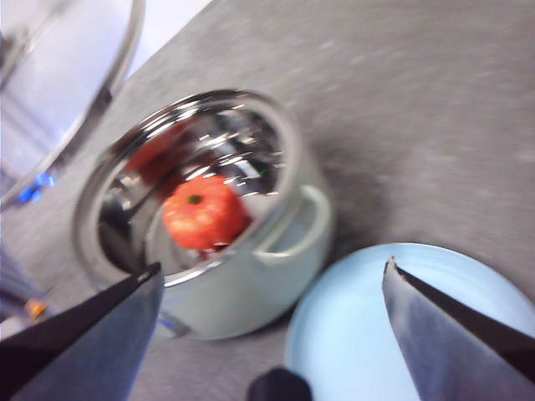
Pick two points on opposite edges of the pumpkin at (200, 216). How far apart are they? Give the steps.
Actual size ≈ 7.4 cm
Edge pixels: (171, 236), (235, 194)
Apparent size = √((235 - 171)² + (236 - 194)²) = 77 px
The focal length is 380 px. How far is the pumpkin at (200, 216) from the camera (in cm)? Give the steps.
Distance = focal length · actual size / apparent size = 380 · 7.4 / 77 = 36.5 cm
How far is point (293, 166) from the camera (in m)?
0.310
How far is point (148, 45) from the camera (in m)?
0.913
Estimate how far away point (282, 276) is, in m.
0.322
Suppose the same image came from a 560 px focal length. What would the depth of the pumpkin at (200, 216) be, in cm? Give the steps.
Distance = focal length · actual size / apparent size = 560 · 7.4 / 77 = 53.8 cm
